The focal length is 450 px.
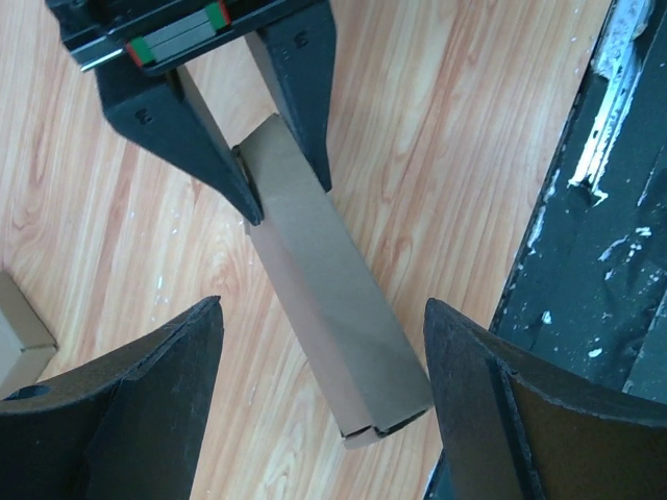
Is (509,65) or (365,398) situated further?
(509,65)

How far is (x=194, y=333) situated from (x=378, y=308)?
75 millimetres

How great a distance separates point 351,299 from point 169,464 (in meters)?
0.088

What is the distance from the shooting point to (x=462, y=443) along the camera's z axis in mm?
108

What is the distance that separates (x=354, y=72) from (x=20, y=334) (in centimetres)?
30.9

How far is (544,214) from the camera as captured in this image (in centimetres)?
22.2

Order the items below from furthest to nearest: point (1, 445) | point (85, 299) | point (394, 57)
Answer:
1. point (85, 299)
2. point (394, 57)
3. point (1, 445)

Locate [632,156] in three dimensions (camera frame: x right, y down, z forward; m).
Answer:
(0.137, -0.043, 0.208)

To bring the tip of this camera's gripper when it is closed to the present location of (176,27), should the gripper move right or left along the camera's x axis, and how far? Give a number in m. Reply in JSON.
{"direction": "left", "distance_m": 0.040}

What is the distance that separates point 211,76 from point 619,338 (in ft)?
0.910

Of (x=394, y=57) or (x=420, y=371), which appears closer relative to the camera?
(x=420, y=371)

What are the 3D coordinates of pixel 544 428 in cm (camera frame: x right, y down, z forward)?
(3.2, 2.8, 6.9)

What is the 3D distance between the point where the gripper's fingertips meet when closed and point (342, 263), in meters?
0.028

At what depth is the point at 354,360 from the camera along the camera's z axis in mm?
164

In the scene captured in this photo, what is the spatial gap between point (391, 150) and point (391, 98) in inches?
1.14

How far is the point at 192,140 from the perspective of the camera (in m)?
0.151

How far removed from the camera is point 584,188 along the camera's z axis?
21.5 centimetres

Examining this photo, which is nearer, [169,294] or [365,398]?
[365,398]

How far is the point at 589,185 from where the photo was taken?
215 mm

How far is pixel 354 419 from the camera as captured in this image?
169 millimetres

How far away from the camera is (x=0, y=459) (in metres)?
0.050

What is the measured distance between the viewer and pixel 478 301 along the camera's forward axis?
0.235 metres

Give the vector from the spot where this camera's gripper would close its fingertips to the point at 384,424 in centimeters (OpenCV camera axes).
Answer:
(2.1, 4.3, 0.9)

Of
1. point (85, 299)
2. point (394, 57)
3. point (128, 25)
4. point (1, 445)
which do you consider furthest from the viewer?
point (85, 299)

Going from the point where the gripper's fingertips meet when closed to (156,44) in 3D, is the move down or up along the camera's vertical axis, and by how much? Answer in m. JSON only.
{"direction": "up", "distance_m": 0.076}

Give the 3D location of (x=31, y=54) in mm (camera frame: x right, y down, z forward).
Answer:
(-244, -158, 357)

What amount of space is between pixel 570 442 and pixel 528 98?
8.01 inches
